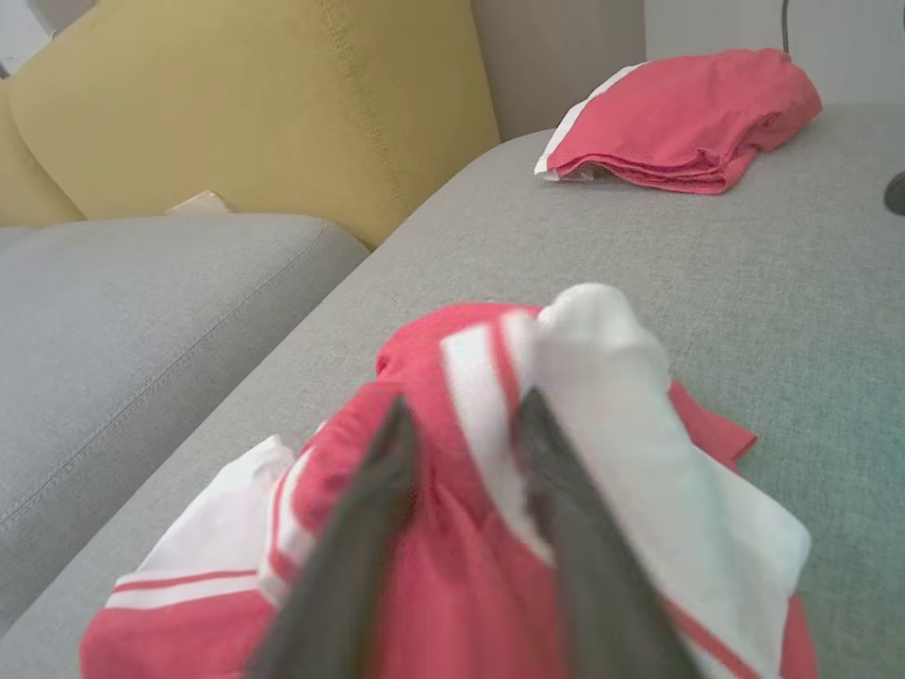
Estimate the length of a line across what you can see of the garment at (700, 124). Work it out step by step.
Actual span ≈ 20.9 cm
Endpoints: (547, 146), (821, 108)
Apparent span = √((821 - 547)² + (146 - 108)²) = 277 px
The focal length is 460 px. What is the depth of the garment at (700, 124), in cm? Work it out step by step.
Depth = focal length × actual span / apparent span = 460 × 20.9 / 277 = 34.7 cm
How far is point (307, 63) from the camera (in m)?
0.521
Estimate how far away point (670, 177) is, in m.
0.327
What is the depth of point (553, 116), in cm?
71.9
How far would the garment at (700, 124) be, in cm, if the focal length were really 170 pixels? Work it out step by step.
Depth = focal length × actual span / apparent span = 170 × 20.9 / 277 = 12.8 cm
